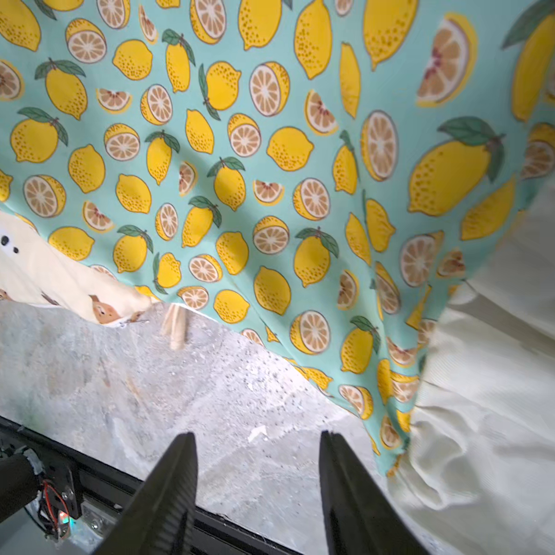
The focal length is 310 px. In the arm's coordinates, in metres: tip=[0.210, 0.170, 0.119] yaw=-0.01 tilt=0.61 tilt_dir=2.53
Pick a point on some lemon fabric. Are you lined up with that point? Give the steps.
Lemon fabric: at (291, 160)
Where the gripper would land if it went straight down: (323, 360)
Gap right in the picture ≈ -0.021 m
Gap up in the picture ≈ 0.098 m
Picture right, in the arm's axes = (cos(yaw), sin(yaw)) = (cos(-0.01), sin(-0.01)) = (1.000, -0.010)
Picture up, in the arm's axes = (-sin(yaw), cos(yaw)) = (0.010, 1.000)
Move = gap right · picture right + gap up · picture up = -0.021 · (1.000, -0.010) + 0.098 · (0.010, 1.000) = (-0.020, 0.098) m
Target = tip + move = (0.210, 0.170) + (-0.020, 0.098) = (0.190, 0.268) m
Distance to move = √((-0.020)² + 0.098²) = 0.100 m
Lined up (within 0.02 m)? 0.100 ≥ 0.02, so no
